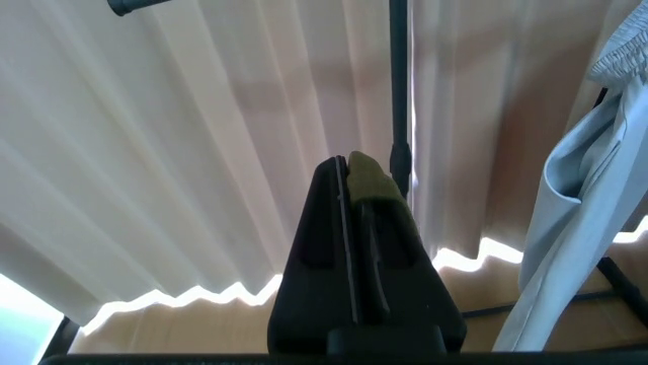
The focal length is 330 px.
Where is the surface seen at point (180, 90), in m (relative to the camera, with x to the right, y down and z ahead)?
(-0.287, -0.190, 0.681)

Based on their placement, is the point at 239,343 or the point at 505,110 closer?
the point at 505,110

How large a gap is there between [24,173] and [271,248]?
0.67m

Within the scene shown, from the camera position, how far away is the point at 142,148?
770 mm

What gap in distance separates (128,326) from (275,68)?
1.21 metres

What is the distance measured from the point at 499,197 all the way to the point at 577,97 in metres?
0.33

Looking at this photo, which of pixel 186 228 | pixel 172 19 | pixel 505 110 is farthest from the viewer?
pixel 186 228

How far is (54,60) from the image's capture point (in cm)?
62.5

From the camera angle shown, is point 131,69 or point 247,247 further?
point 247,247

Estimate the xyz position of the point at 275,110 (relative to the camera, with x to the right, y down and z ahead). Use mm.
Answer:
(-96, -159, 722)

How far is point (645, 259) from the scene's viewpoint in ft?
3.59

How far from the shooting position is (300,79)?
680 mm

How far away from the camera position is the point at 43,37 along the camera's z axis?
0.60 m

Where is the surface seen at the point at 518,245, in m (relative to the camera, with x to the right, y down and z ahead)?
(0.688, 0.217, 1.133)

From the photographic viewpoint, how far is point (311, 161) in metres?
0.82

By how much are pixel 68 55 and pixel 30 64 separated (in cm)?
7.8

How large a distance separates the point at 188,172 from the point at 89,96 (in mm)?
258

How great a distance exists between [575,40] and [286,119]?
0.61 metres

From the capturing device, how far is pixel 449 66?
67.0 cm

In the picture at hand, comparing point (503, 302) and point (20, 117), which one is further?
point (503, 302)

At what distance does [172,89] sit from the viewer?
2.224 feet

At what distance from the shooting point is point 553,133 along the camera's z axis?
806 mm

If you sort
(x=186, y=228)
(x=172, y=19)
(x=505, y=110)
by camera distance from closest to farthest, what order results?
(x=172, y=19), (x=505, y=110), (x=186, y=228)
